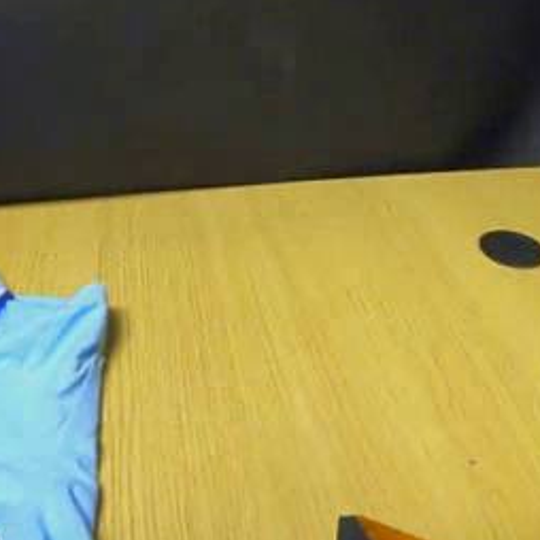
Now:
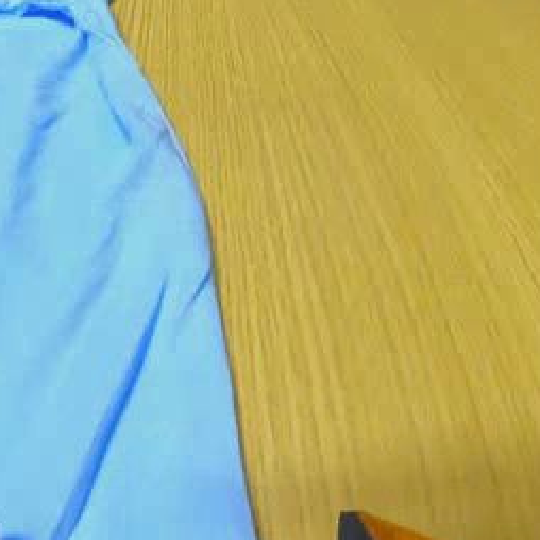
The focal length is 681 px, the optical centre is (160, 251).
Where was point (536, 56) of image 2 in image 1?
out of view
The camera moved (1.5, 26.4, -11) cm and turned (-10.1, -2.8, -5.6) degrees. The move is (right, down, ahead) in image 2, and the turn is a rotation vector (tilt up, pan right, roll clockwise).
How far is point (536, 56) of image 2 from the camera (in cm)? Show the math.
Same point in image 1: out of view, so can't triangulate
Depth by eye ≈ 35.7 cm
